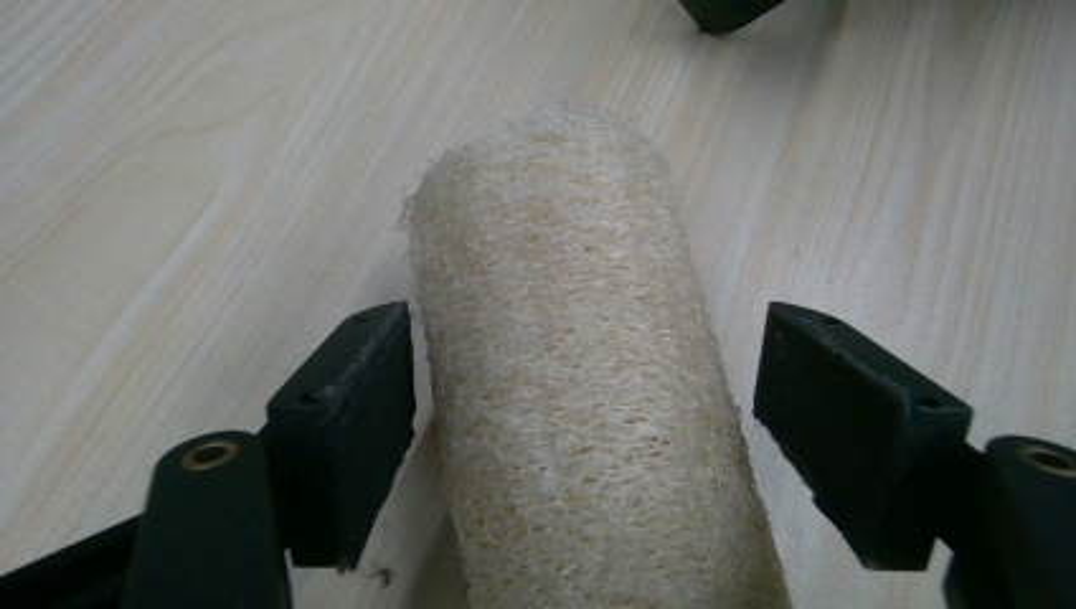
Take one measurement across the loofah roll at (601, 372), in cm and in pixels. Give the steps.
Actual size ≈ 4.3 cm
Opposite edges: (438, 408), (716, 348)
Size in pixels = √((716 − 438)² + (408 − 348)²) = 284 px
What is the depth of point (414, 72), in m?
0.151
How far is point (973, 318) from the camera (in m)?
0.131
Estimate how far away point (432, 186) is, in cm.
9.0
